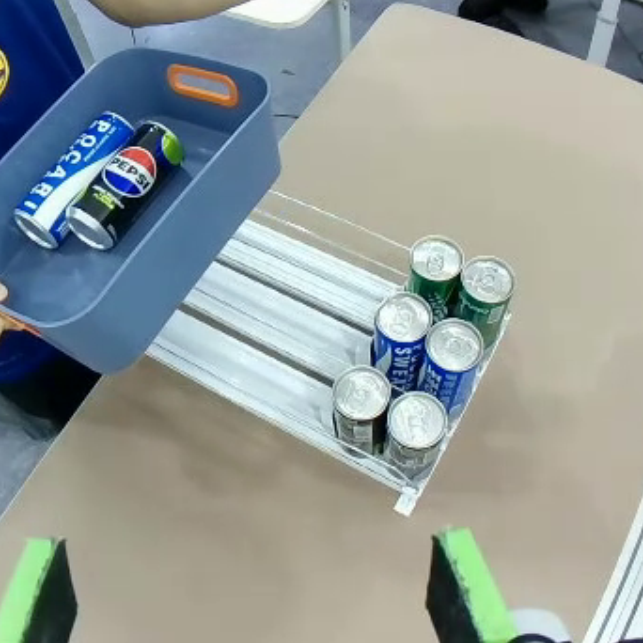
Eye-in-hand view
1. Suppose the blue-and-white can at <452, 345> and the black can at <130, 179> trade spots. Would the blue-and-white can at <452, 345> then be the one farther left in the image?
yes
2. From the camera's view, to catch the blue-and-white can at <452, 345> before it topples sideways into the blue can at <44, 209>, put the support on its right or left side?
left
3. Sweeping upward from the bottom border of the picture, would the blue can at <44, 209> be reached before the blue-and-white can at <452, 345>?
no
